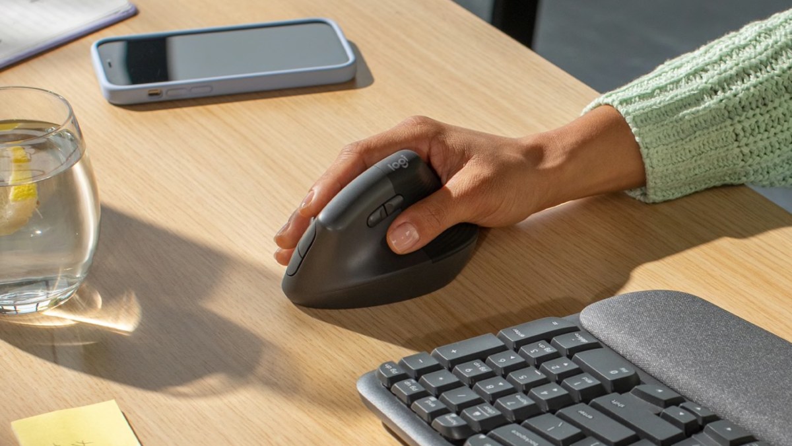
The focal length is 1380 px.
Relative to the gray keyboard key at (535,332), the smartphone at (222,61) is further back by 19.2 centimeters.
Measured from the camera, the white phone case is 77.6 centimeters away.
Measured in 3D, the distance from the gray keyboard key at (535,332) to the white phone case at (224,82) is 26.7 centimeters.
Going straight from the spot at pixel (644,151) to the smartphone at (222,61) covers 24.7 centimeters.
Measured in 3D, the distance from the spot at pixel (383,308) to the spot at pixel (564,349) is 9.3 centimeters.
